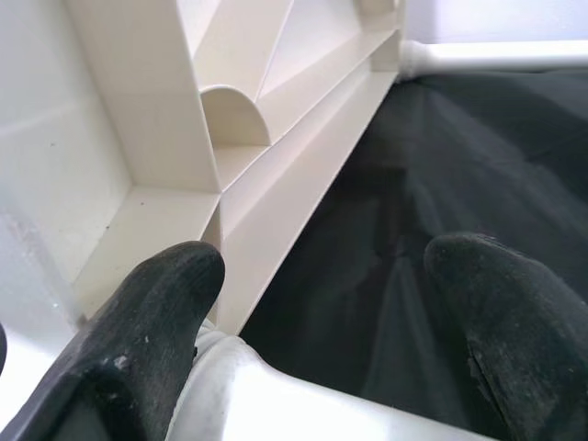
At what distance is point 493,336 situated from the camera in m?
0.073

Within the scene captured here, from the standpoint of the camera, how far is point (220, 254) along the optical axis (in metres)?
0.097

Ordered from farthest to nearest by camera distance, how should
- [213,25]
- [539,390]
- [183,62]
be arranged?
[213,25], [183,62], [539,390]

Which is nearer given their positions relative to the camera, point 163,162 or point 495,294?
point 495,294

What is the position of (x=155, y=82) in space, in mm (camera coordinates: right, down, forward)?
(-37, -35, 99)

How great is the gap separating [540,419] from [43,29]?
13.5 centimetres

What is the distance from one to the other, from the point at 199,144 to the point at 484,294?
82 mm

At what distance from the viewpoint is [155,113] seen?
10.4 centimetres

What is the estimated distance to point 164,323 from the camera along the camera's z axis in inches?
2.70

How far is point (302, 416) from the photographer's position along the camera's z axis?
8.6 centimetres

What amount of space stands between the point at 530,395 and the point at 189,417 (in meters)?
0.066

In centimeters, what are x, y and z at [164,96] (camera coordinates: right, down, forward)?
(-3.5, -3.2, 10.1)

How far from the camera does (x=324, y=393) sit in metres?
0.094

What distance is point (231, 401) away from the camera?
0.274 feet

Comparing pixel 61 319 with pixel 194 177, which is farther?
pixel 194 177

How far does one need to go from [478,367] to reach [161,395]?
68mm

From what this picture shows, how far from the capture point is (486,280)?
0.076 metres

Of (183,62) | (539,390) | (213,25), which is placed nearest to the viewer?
(539,390)

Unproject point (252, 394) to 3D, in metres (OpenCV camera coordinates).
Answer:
(-0.010, 0.042, 0.087)

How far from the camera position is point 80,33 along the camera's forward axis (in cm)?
9.5

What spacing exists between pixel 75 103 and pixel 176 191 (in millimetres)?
37

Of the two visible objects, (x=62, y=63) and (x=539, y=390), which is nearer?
(x=539, y=390)
